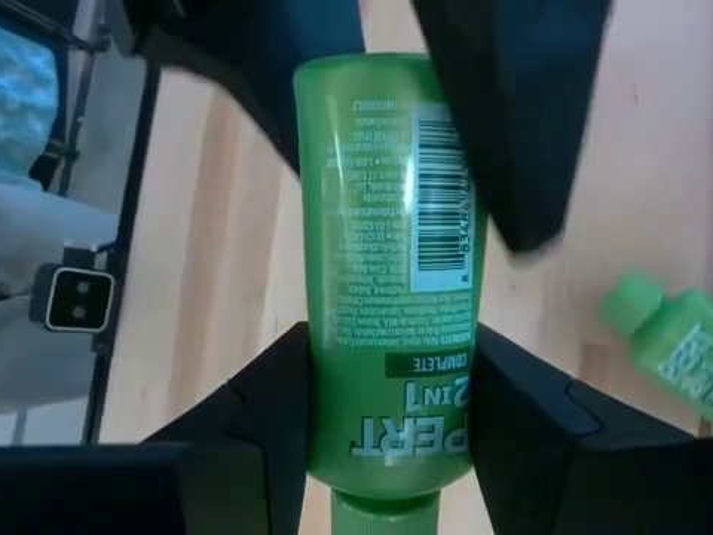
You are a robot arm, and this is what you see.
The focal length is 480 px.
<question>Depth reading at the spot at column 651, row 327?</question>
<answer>0.177 meters</answer>
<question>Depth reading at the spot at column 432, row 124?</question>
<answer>0.077 meters</answer>
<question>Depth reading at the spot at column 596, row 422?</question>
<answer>0.062 meters</answer>
